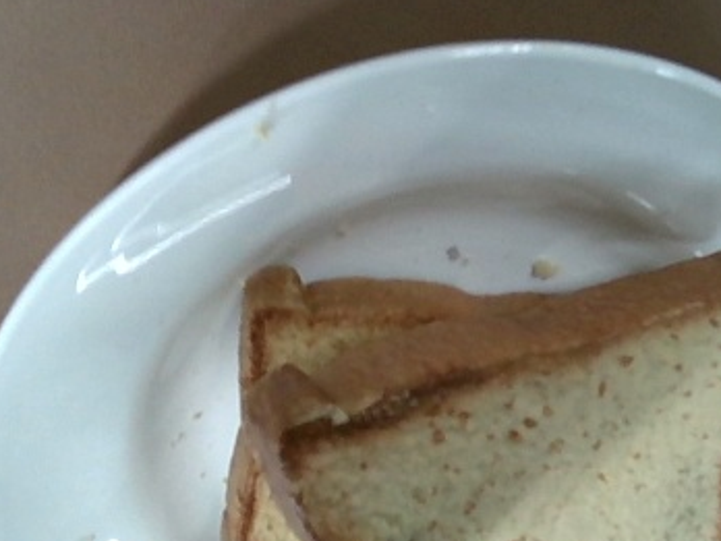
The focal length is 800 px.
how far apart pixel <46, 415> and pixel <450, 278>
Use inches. 3.8
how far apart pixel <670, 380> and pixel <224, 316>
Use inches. 3.8
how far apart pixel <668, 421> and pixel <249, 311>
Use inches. 3.6
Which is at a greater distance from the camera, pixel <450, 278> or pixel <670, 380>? pixel <450, 278>
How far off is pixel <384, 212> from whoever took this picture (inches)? 7.1
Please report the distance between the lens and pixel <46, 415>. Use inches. 6.7
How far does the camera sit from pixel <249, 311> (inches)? 6.9
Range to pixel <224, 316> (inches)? 7.2
